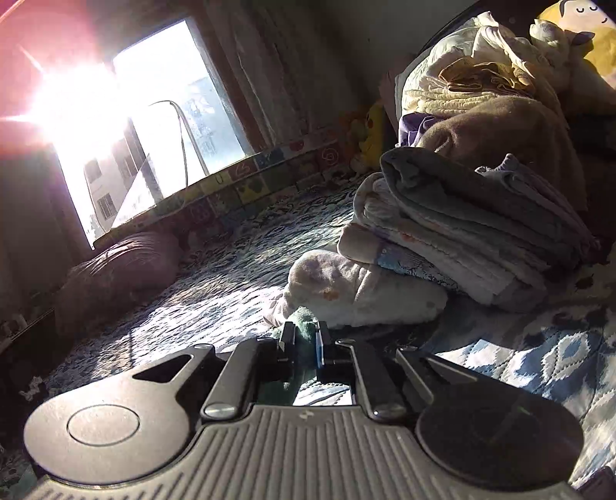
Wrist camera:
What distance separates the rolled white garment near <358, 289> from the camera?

Somewhere near 31 centimetres.

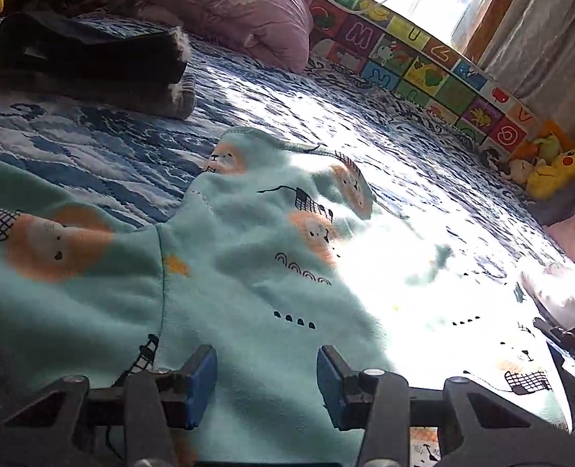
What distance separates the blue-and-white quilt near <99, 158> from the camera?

Somewhere near 27 centimetres.

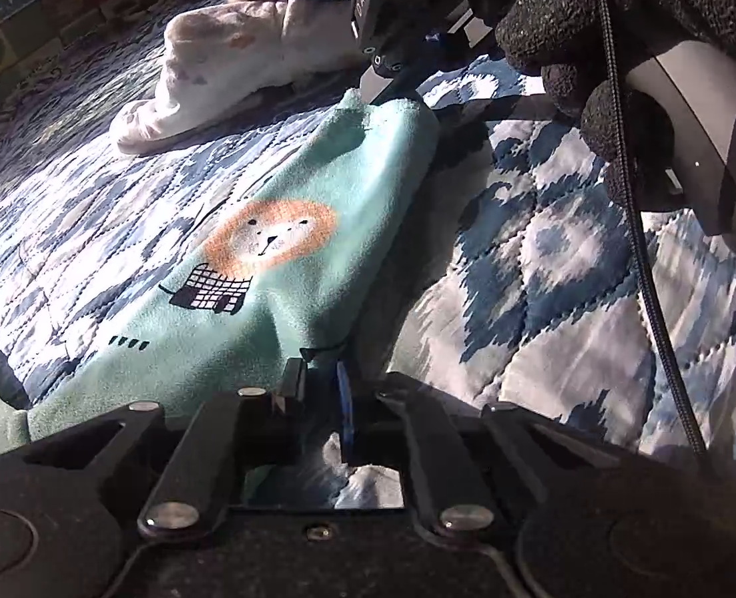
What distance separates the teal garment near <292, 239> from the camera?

Somewhere near 21 centimetres.

